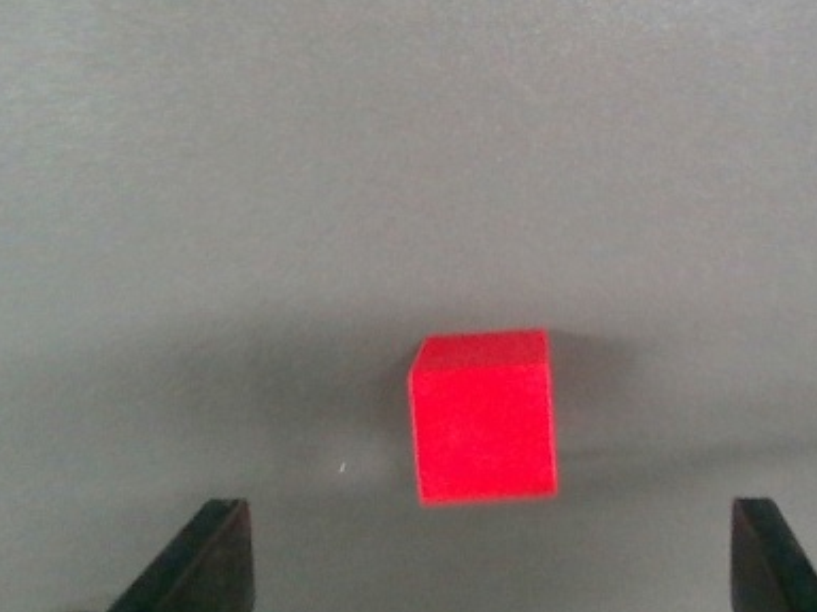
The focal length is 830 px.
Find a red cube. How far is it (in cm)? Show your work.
Pixel: (477, 385)
Opposite edges: (413, 421), (551, 412)
Apparent size = √((551 − 413)² + (421 − 412)²) = 138 px
True size ≈ 3.2 cm
Distance = focal length × true size ÷ apparent size = 830 × 3.2 ÷ 138 = 19.2 cm
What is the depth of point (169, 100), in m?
0.226
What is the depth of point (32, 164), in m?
0.228
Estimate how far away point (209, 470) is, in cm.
24.0
